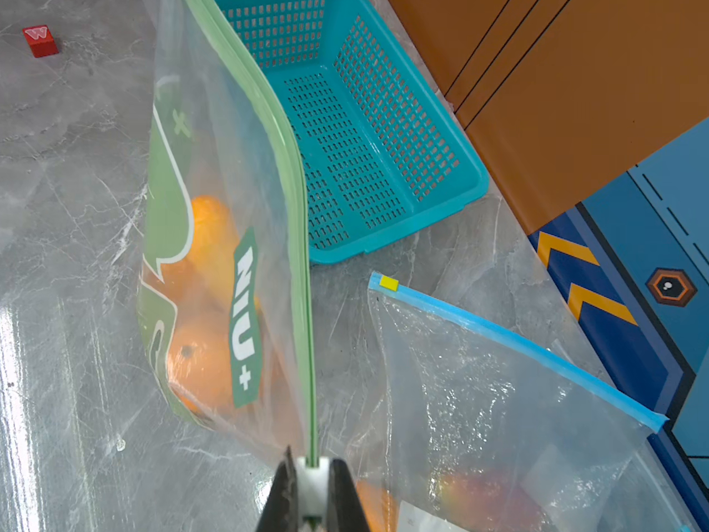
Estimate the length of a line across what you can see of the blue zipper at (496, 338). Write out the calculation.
Actual size ≈ 26.4 cm
Edge pixels: (371, 275), (664, 422)
Apparent size = √((664 − 371)² + (422 − 275)²) = 328 px
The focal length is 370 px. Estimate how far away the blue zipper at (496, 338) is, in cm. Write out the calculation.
Distance = focal length × actual size / apparent size = 370 × 26.4 / 328 = 29.8 cm
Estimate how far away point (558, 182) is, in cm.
53.2
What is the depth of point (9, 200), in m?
0.404
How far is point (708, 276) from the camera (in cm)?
41.1
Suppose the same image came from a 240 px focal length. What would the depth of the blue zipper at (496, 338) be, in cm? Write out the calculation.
Distance = focal length × actual size / apparent size = 240 × 26.4 / 328 = 19.3 cm
